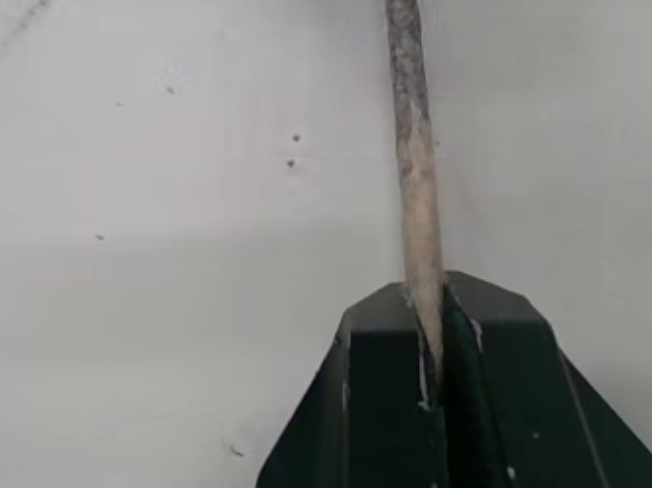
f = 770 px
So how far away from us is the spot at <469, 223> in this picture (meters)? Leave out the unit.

0.105

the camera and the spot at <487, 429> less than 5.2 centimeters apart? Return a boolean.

false

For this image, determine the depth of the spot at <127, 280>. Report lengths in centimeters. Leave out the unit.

10.4

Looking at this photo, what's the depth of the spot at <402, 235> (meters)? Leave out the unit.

0.104

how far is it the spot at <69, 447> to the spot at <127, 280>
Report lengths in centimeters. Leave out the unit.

2.3

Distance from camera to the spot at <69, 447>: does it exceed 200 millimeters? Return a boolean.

false

